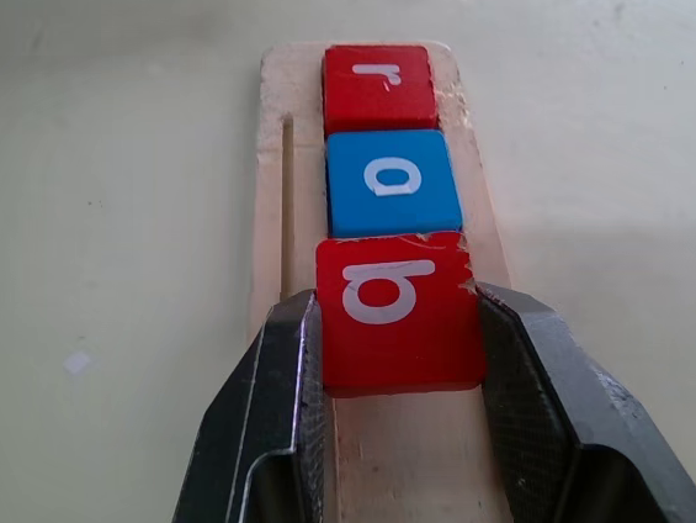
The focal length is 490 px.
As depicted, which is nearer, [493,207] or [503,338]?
[503,338]

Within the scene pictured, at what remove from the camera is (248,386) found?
66 millimetres

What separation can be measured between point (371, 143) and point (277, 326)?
0.065 m

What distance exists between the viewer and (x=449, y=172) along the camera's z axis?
0.124 m

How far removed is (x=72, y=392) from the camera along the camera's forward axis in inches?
4.01

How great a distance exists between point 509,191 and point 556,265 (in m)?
0.024

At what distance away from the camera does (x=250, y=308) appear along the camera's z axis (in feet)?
0.361

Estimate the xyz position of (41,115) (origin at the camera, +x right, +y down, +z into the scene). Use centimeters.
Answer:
(-9.2, -4.4, 14.2)

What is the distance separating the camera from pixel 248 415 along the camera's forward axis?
0.062 meters

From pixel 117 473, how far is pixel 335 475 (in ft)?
0.143

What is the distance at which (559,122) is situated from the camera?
144mm

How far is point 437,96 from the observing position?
14.2 cm

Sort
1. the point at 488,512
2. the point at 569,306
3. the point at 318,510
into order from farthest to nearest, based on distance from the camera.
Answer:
the point at 569,306, the point at 488,512, the point at 318,510

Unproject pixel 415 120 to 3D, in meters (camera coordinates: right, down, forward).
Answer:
(0.018, -0.038, 0.133)

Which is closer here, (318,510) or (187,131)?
(318,510)

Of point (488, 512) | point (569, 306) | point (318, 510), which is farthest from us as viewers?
point (569, 306)

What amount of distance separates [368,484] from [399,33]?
139 millimetres

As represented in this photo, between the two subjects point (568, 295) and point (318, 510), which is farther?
point (568, 295)

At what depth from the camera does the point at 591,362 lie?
0.223ft

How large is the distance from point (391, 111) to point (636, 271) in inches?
2.91

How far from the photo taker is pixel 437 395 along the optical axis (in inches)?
3.95

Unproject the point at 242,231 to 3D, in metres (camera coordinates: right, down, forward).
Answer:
(-0.027, -0.008, 0.123)

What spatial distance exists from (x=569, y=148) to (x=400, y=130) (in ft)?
0.164
